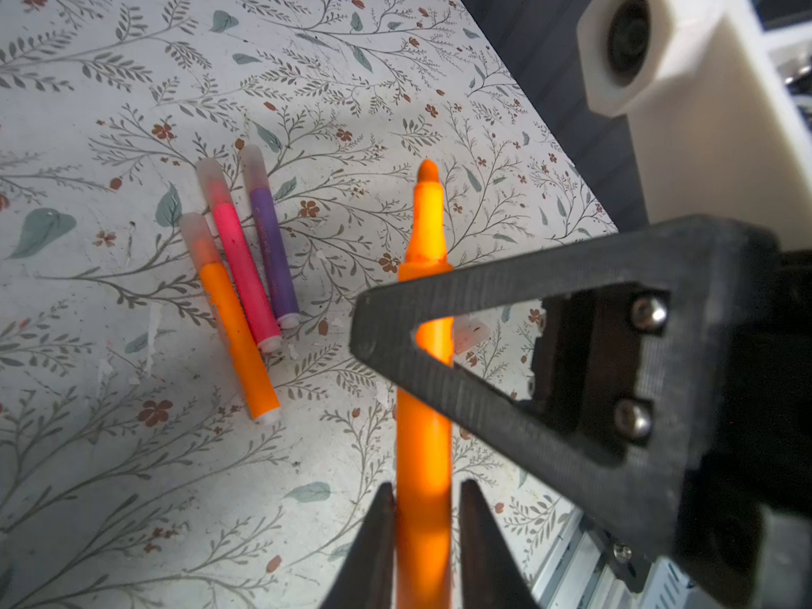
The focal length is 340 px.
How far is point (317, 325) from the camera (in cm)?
24.3
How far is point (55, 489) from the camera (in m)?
0.158
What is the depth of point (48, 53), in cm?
22.3
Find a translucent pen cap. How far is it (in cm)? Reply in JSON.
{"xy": [197, 235], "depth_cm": 21.6}
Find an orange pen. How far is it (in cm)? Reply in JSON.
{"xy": [234, 328], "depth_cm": 20.4}
